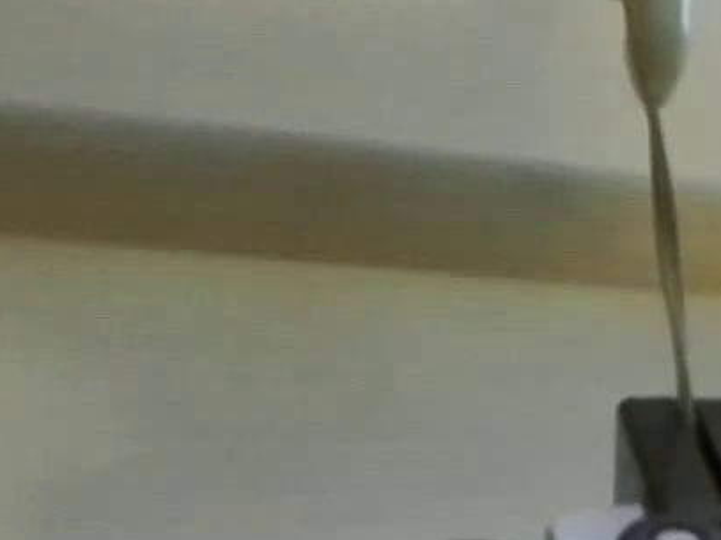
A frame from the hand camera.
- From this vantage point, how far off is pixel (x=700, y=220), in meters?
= 0.241
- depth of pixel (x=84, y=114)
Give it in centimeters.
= 21.9
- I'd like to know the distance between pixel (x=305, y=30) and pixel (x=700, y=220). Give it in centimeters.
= 8.1
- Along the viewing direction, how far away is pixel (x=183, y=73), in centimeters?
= 22.8
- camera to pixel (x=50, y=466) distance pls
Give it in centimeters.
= 19.7
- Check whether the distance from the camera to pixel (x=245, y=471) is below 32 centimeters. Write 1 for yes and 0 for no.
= 1
